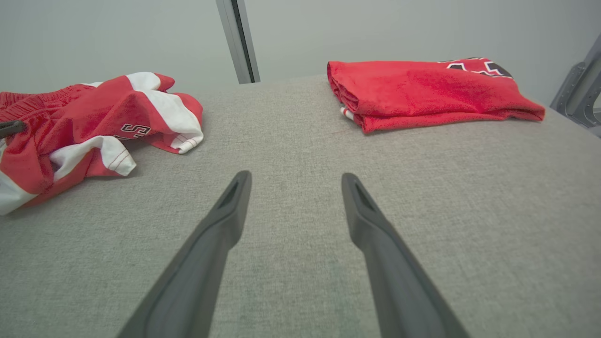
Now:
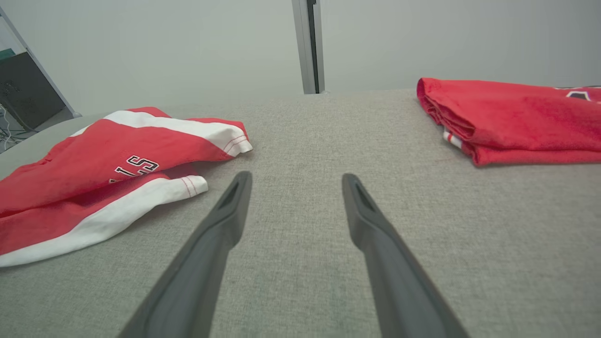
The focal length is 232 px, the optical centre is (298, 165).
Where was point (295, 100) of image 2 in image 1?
[218, 91]
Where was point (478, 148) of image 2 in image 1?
[365, 118]
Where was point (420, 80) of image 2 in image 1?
[328, 63]
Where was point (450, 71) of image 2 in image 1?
[373, 56]
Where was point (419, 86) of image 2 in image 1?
[328, 69]
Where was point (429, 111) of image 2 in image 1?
[334, 91]
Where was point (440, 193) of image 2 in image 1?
[331, 160]
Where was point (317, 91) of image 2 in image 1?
[252, 80]
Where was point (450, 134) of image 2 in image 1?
[345, 109]
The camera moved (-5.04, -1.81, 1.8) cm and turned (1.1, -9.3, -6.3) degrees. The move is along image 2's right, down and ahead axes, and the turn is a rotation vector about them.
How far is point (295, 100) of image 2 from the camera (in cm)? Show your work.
In image 1: (218, 91)
Lens distortion: small
With the camera's turn undone = (218, 91) rotated by (-1.1, 9.3, 6.3) degrees = (266, 93)
Parallax in x = 266 - 295 = -29 px
Pixels from centre = 266 - 298 = -32 px
Depth = (focal length * move right - pixels from centre * move ahead) / parallax = (232 * (-5.04) - (-32) * 1.8) / (-29) = (-1169.28 - (-57.6)) / (-29) = -1111.68 / (-29) = 38.3 cm
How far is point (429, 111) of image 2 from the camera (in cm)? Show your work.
In image 1: (334, 91)
Lens distortion: small
With the camera's turn undone = (334, 91) rotated by (-1.1, 9.3, 6.3) degrees = (382, 100)
Parallax in x = 382 - 429 = -47 px
Pixels from centre = 382 - 298 = 84 px
Depth = (focal length * move right - pixels from centre * move ahead) / parallax = (232 * (-5.04) - 84 * 1.8) / (-47) = (-1169.28 - 151.2) / (-47) = -1320.48 / (-47) = 28.1 cm
